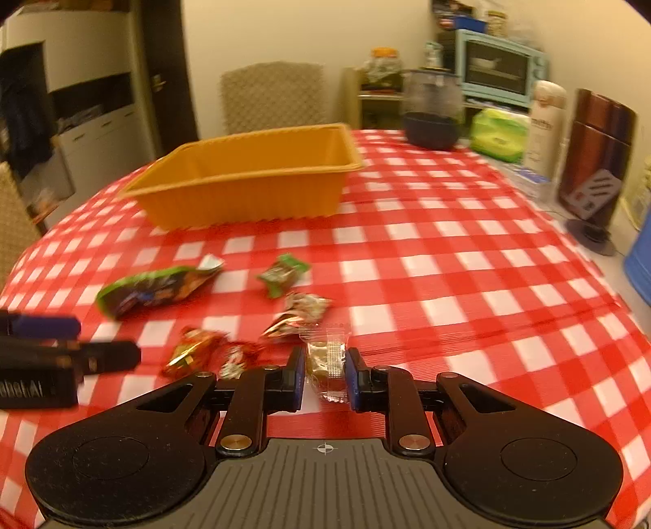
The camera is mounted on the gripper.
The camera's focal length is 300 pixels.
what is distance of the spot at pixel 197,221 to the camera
12.9 inches
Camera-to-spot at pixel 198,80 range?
46.1 inches
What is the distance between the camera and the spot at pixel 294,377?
3.8 inches
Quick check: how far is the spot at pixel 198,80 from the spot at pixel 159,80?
78.6 inches
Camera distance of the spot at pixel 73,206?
66.8 inches
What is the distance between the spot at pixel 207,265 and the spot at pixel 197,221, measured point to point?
4.6 inches
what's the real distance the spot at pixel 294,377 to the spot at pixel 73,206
101.8 inches
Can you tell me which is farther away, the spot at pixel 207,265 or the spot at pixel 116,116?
the spot at pixel 116,116
